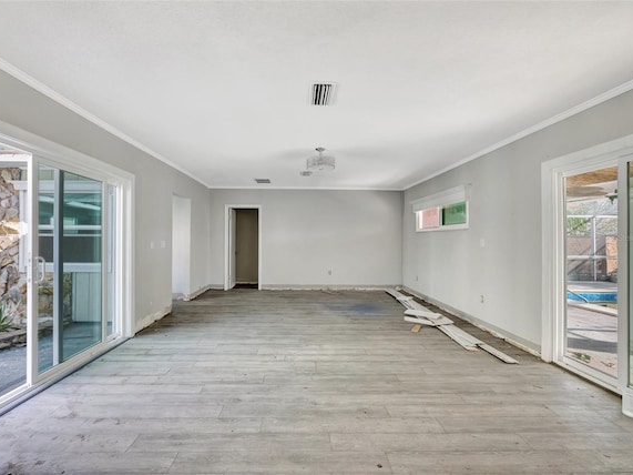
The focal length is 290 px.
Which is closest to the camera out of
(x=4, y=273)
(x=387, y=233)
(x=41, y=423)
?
(x=41, y=423)

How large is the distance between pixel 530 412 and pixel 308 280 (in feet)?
17.1

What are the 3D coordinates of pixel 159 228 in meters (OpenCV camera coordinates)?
(-2.42, -0.15, 4.29)

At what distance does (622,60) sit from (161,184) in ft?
16.5

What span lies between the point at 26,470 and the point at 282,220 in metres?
5.83

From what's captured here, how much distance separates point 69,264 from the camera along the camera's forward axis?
2.69m

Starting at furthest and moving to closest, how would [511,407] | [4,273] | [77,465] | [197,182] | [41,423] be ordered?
[197,182] > [4,273] > [511,407] > [41,423] > [77,465]

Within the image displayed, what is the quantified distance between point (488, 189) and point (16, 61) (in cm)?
492

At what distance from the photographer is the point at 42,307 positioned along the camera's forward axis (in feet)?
7.88

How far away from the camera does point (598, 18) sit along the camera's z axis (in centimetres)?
161

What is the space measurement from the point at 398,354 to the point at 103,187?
3.77 meters

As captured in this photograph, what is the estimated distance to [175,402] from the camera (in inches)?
86.3

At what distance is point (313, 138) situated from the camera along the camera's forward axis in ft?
11.3

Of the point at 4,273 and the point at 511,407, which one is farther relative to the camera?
the point at 4,273

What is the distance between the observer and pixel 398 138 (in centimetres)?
351

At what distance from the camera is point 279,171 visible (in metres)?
5.27

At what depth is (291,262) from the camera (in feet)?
23.2

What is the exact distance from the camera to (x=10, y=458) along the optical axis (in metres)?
1.58

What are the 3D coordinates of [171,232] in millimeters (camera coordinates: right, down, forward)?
(-2449, -85, 4716)

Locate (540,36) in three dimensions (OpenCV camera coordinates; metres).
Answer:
(1.28, -1.16, 1.73)

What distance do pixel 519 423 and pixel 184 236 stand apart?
571 cm

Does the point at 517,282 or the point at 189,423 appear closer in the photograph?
the point at 189,423

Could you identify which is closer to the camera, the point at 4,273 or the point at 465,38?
the point at 465,38
